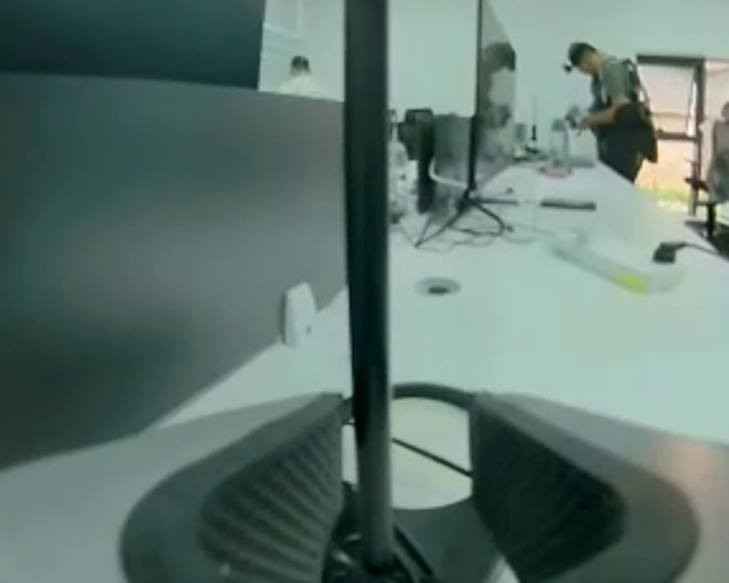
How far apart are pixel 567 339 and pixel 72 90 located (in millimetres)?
486

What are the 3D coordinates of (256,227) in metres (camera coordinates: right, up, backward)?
(-0.103, 0.058, -0.355)

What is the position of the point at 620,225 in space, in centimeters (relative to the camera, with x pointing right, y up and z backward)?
(62.0, 14.2, -80.8)

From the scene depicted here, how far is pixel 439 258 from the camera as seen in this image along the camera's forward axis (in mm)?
669

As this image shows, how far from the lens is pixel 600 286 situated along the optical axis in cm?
51.0

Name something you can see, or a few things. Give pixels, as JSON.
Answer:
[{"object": "lamp pole", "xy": [370, 85]}]

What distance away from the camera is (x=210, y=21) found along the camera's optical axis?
0.440 metres

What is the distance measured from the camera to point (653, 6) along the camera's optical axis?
2.628 m

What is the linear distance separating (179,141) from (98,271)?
4.28 inches

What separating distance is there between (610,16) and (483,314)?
442.8 cm

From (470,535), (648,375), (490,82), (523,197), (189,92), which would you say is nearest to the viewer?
(470,535)

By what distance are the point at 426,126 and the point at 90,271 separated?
766mm

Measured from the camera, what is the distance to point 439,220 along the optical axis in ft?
2.924

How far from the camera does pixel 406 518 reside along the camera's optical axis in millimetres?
232

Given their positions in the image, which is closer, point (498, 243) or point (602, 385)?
point (602, 385)

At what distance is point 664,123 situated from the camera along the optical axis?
3137 millimetres

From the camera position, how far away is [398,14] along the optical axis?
12.397ft

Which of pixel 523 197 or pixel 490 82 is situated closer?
pixel 490 82
